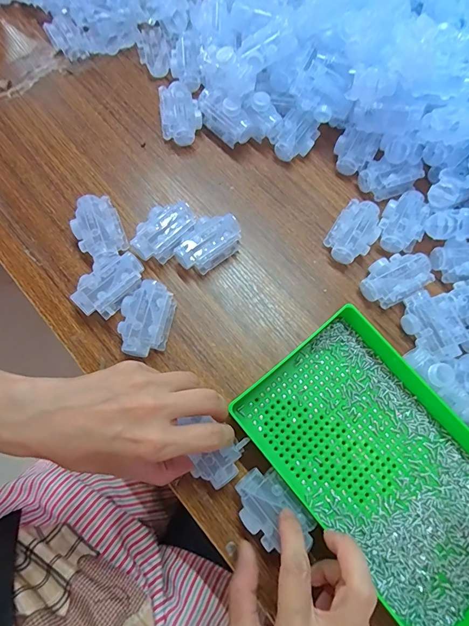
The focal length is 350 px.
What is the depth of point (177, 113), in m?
0.392
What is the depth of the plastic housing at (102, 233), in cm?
34.7
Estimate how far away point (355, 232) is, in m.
0.356
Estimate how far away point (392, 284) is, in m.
0.342
